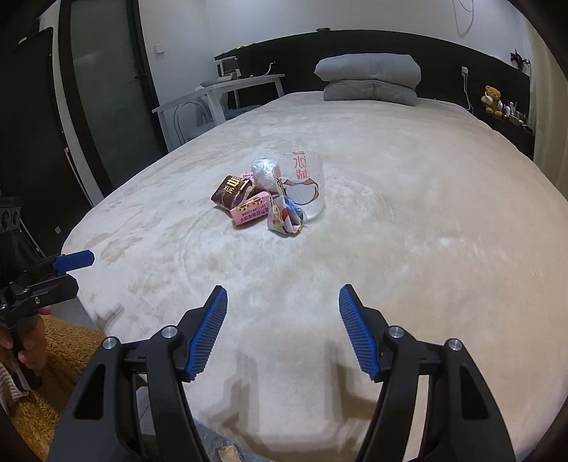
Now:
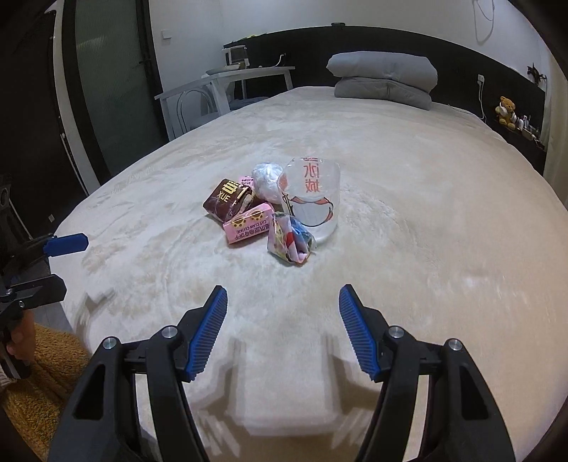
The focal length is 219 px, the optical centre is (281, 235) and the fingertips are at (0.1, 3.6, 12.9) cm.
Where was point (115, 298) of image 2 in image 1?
[136, 279]
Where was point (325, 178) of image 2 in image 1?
[310, 164]
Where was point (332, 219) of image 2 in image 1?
[318, 198]
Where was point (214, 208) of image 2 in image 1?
[221, 199]
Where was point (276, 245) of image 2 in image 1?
[274, 221]
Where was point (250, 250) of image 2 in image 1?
[253, 230]
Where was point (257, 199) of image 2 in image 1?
[257, 189]
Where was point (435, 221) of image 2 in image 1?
[410, 195]
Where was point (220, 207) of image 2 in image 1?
[226, 197]
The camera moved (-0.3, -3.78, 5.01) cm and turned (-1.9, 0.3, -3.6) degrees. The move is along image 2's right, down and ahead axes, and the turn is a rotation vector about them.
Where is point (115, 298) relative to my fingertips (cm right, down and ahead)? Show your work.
Same point in image 1: (136, 279)
Lens distortion: too large to triangulate
Estimated depth ≈ 20.6 cm
Right of the camera ≈ -20.6 cm
Down from the camera ≈ 7.8 cm
From the fingertips = (right, down, depth) - fingertips = (-20.6, 7.8, 20.6) - (0.1, 3.6, 12.9) = (-20.7, 4.2, 7.7) cm
Between the fingers? no
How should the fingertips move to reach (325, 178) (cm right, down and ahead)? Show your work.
Same point in image 1: (310, 164)
Lens distortion: too large to triangulate
Estimated depth ≈ 21.6 cm
Right of the camera ≈ 4.6 cm
Down from the camera ≈ -5.9 cm
From the fingertips = (right, down, depth) - fingertips = (4.6, -5.9, 21.6) - (0.1, 3.6, 12.9) = (4.5, -9.5, 8.7) cm
Between the fingers? no
